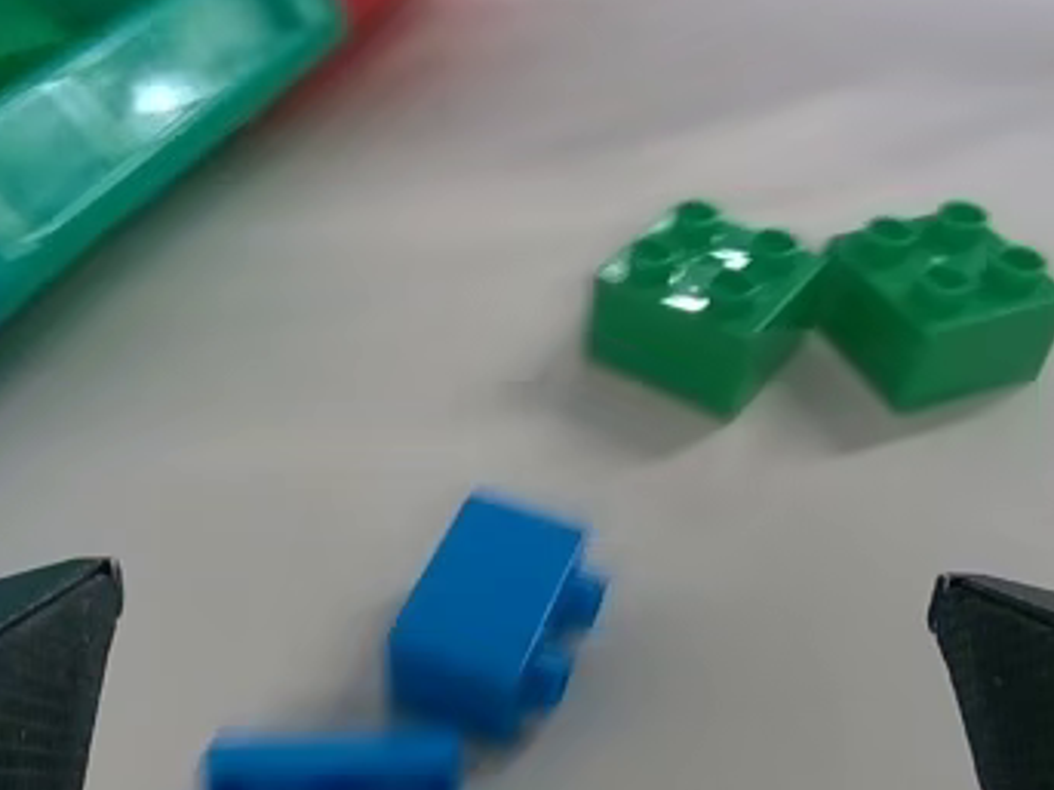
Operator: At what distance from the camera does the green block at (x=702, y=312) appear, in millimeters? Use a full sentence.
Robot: Looking through the camera, the green block at (x=702, y=312) is about 210 mm away.
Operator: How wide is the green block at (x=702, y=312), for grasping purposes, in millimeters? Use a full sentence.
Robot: The width of the green block at (x=702, y=312) is 37 mm.
